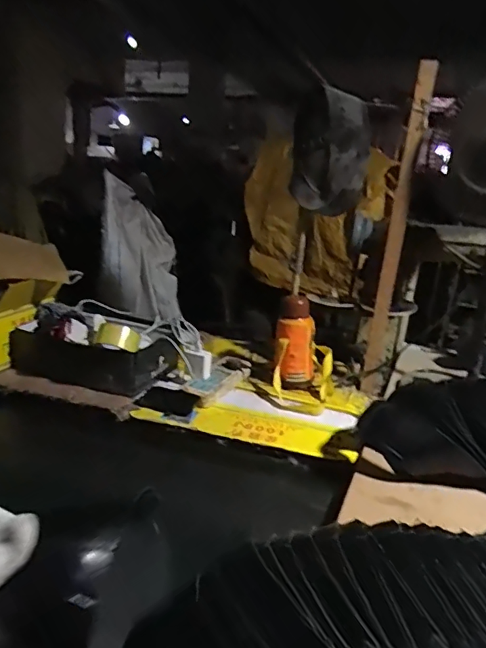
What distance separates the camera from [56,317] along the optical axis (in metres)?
1.162

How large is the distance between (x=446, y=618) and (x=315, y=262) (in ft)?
7.137

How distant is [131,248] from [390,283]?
1.027 meters

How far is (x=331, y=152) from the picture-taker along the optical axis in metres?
1.067

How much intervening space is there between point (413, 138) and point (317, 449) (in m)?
0.656

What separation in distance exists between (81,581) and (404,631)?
0.251 metres

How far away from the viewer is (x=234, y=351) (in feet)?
4.457

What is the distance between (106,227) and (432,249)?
1.108 m

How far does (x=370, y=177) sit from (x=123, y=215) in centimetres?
106.5

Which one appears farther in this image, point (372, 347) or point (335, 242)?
point (335, 242)

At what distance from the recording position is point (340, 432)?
99.0cm

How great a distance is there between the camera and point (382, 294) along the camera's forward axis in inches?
44.45

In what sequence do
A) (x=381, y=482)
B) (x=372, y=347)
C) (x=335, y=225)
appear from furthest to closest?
(x=335, y=225), (x=372, y=347), (x=381, y=482)

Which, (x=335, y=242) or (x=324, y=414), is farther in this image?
(x=335, y=242)

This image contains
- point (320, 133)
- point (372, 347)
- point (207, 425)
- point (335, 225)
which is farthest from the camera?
point (335, 225)

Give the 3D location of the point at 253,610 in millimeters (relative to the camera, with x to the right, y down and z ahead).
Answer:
(10, 265, 470)

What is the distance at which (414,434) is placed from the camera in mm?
796

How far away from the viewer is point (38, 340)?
109.5cm

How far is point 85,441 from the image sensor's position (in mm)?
966

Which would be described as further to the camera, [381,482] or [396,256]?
[396,256]

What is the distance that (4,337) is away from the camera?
1.129m

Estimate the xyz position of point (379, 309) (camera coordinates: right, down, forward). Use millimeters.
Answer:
(308, -32, 1147)

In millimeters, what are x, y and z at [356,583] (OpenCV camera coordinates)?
(95, 219, 427)
